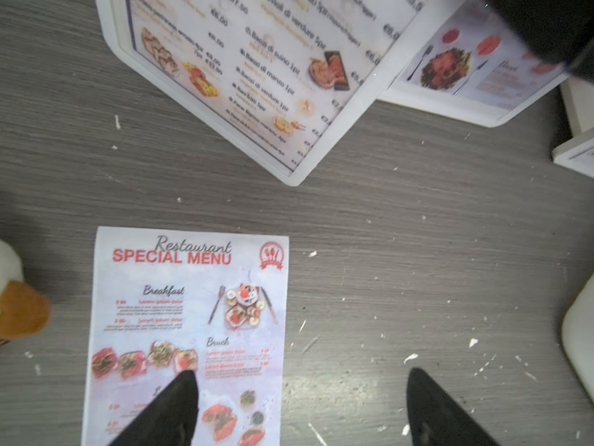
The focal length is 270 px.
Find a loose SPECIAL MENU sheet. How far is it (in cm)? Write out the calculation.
Position in the image: (187, 318)
Edges: (88, 351), (283, 362)
Apparent size = sqrt((283 - 88)^2 + (362 - 351)^2) = 195 px
Real size: about 13.7 cm
Distance = focal length * real size / apparent size = 270 * 13.7 / 195 = 19.0 cm
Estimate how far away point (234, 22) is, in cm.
14.3
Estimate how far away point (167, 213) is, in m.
0.203
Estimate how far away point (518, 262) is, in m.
0.294
